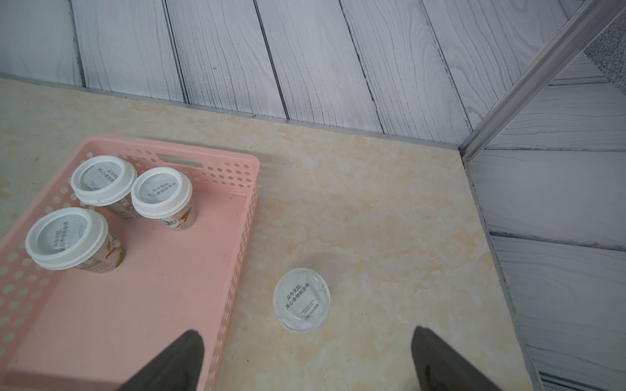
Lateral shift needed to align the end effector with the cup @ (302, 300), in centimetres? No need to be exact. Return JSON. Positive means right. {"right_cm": -1}
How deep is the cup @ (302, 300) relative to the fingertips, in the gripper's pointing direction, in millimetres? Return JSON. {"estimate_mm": 130}
